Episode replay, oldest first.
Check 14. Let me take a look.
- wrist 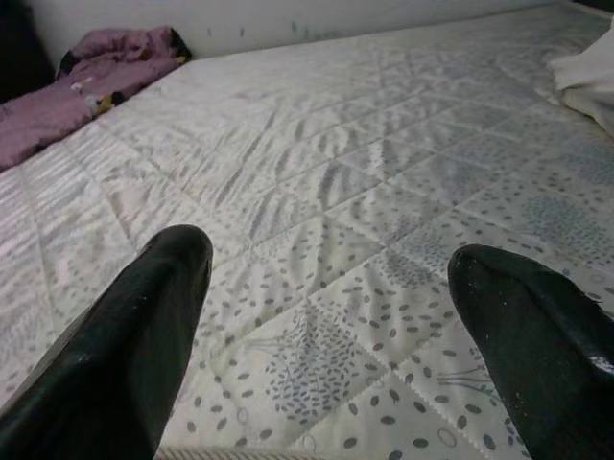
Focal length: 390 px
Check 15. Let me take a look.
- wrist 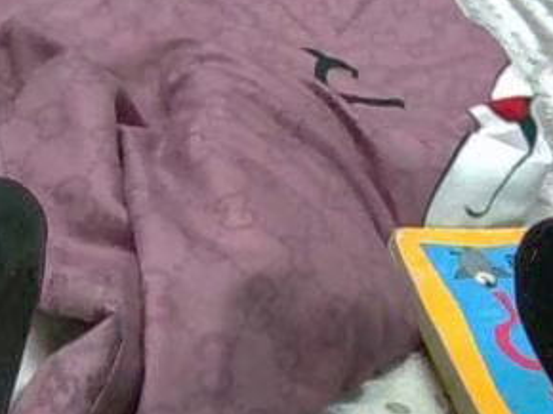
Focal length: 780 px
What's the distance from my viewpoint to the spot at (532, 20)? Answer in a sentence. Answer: The spot at (532, 20) is at a depth of 53.2 centimetres.
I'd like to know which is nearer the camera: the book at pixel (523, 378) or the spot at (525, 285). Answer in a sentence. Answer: Comparing the book at pixel (523, 378) with the spot at (525, 285), the nearer to the camera is the spot at (525, 285).
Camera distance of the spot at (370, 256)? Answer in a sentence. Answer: The estimated depth of the spot at (370, 256) from the camera is 27.3 centimetres.
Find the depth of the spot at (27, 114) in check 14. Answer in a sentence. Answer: The distance from the camera to the spot at (27, 114) in check 14 comes out to 102.1 centimetres.
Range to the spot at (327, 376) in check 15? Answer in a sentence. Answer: The photo places the spot at (327, 376) in check 15 at a depth of 23.9 centimetres.
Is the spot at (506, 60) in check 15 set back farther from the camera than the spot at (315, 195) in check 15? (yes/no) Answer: yes
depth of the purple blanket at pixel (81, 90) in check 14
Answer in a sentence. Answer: The purple blanket at pixel (81, 90) in check 14 is at a depth of 114.5 centimetres.
